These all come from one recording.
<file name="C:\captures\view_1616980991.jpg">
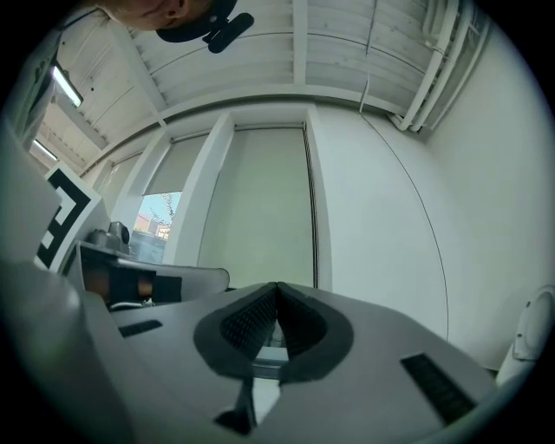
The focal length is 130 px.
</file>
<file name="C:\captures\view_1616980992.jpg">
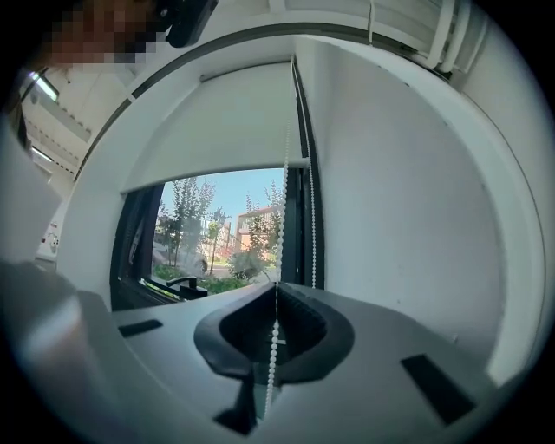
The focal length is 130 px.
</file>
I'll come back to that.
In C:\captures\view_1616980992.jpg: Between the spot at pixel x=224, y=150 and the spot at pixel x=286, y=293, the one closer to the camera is the spot at pixel x=286, y=293.
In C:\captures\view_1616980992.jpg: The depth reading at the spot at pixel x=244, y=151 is 29 centimeters.
